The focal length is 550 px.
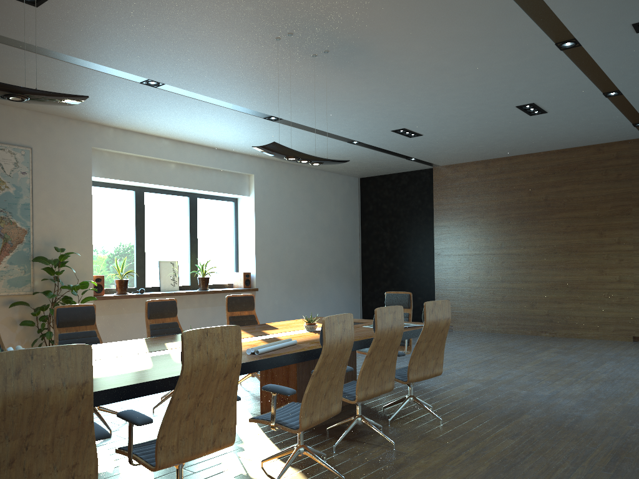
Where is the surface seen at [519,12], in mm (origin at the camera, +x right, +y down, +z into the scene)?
(1802, -2279, 4980)

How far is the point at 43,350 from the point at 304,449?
2040 millimetres

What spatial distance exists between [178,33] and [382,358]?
11.9 feet

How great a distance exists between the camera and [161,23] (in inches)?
201

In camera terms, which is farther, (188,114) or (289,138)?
(289,138)

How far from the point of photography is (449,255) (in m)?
12.4

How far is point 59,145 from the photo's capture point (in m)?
8.08

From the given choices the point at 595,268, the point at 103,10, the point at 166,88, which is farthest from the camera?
the point at 595,268

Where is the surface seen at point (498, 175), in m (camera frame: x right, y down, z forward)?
(3.79, -1.89, 11.69)

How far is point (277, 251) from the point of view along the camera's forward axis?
11658 mm

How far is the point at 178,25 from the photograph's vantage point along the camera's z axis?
5.16m

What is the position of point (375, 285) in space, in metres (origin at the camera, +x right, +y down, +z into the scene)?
(1.39, 0.52, 13.76)

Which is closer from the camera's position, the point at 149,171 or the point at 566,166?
the point at 149,171

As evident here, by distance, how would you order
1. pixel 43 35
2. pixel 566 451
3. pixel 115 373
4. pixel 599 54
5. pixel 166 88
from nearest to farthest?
1. pixel 115 373
2. pixel 566 451
3. pixel 43 35
4. pixel 599 54
5. pixel 166 88

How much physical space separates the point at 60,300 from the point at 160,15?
15.7 feet

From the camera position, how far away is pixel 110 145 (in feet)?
28.6

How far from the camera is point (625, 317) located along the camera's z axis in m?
10.2

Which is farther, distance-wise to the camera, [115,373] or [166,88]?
[166,88]

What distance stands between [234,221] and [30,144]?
439cm

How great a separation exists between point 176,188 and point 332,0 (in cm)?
599

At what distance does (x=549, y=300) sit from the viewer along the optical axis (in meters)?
11.1

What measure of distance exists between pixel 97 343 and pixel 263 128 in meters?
4.87

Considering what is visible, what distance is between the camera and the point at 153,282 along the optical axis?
989 cm
